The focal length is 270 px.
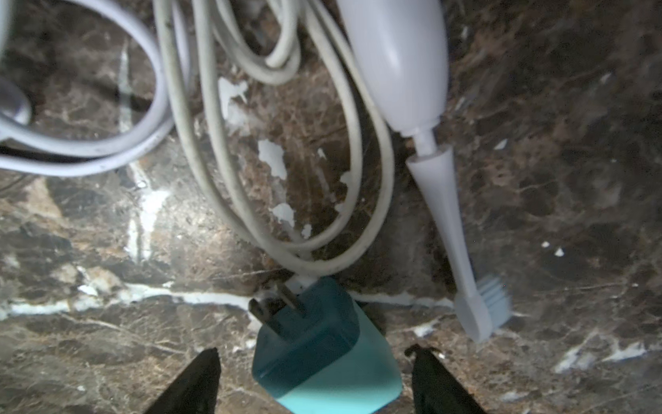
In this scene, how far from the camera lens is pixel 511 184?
10.7 centimetres

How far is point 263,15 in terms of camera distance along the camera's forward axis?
0.266 ft

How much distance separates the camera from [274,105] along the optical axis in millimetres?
89

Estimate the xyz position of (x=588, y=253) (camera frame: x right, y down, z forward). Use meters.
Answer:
(0.108, 0.018, 0.120)

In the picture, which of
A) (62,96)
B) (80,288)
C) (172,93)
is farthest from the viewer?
(80,288)

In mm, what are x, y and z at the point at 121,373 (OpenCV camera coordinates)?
(-99, 73, 117)

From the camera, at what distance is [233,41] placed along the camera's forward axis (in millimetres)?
70

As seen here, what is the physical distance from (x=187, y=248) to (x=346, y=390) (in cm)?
7.8

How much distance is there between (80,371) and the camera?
11.5cm

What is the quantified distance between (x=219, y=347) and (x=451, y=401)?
0.314ft

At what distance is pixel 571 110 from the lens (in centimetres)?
10.0

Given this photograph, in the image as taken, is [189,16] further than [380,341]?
No

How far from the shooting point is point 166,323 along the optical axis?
111mm

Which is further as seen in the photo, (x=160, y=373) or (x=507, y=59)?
(x=160, y=373)

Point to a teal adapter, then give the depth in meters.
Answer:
[323, 361], 0.090 meters

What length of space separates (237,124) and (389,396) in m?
0.11

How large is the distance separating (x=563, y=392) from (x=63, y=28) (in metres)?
0.26

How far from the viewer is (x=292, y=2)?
0.07m
